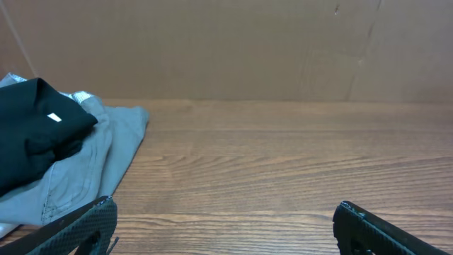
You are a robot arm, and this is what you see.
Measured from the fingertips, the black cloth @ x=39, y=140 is 0.298 m away.
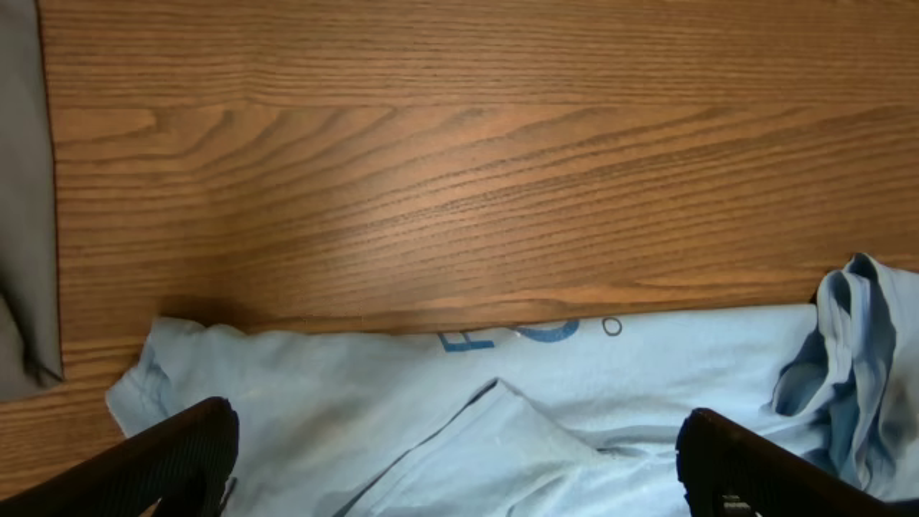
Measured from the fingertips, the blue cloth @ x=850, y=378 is 0.400 m away.
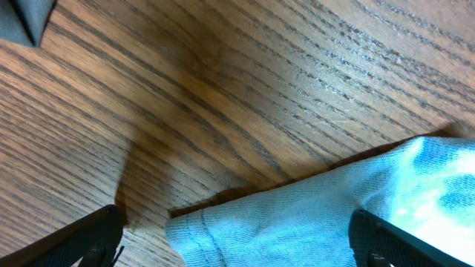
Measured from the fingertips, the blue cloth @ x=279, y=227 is 0.017 m away.
